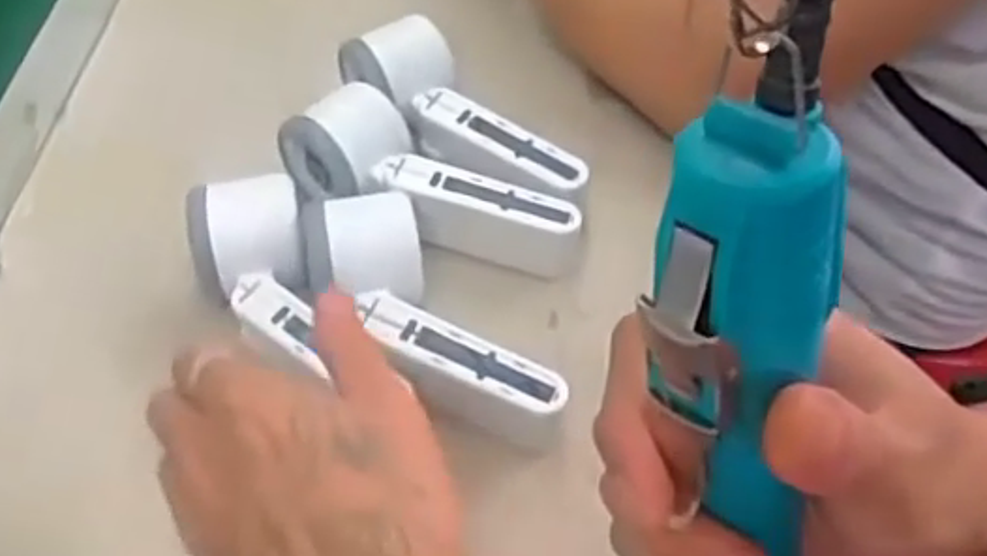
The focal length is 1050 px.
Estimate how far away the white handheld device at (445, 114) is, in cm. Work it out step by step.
Edges: (383, 25), (576, 202)
Actual span ≈ 14.4 cm
Span in pixels = √((576 − 383)² + (202 − 25)²) = 262 px
Distance = focal length × actual span / span in pixels = 1050 × 14.4 / 262 = 57.7 cm
